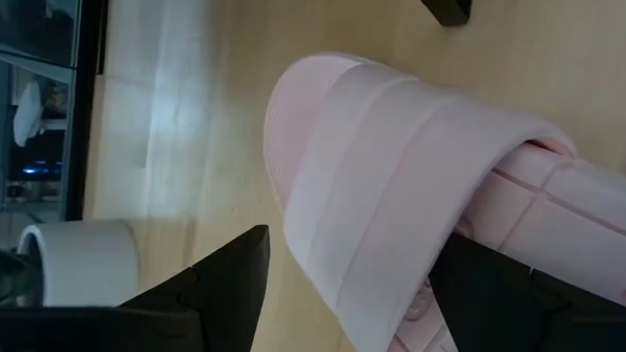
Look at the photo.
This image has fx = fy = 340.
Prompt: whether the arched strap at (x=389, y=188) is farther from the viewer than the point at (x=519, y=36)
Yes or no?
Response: No.

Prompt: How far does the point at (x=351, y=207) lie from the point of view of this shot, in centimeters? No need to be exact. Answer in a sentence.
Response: The point at (x=351, y=207) is at a depth of 11 centimeters.

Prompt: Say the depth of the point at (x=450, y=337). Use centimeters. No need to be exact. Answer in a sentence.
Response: The camera is separated from the point at (x=450, y=337) by 10 centimeters.

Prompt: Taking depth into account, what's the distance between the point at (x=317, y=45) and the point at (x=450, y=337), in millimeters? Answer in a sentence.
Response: In the real scene, the point at (x=317, y=45) and the point at (x=450, y=337) are separated by 172 millimeters, point to point.

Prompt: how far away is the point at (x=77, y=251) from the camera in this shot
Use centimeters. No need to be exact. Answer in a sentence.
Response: The point at (x=77, y=251) sits 28 centimeters from the camera.

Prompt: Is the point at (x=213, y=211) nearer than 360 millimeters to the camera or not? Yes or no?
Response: Yes.

